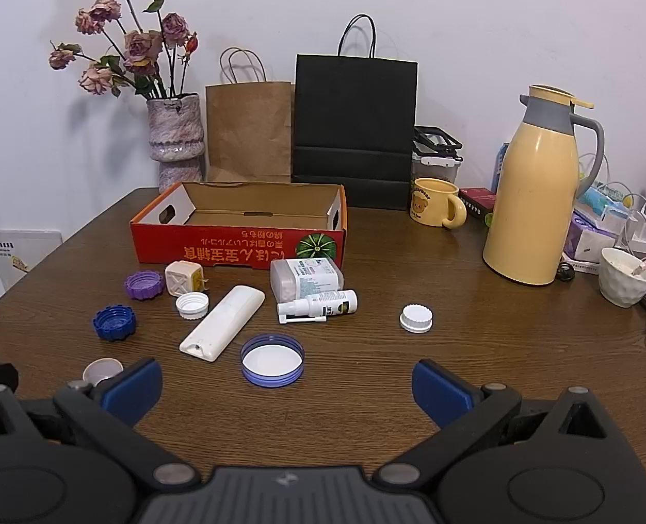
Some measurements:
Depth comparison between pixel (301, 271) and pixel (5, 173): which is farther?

Pixel (5, 173)

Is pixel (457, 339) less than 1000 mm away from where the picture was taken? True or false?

True

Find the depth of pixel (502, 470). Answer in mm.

~53 mm

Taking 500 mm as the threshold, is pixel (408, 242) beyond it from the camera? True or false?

True

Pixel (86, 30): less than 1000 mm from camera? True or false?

True

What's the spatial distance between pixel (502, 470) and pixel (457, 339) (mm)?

~418 mm

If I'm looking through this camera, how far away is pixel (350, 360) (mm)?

~409 mm

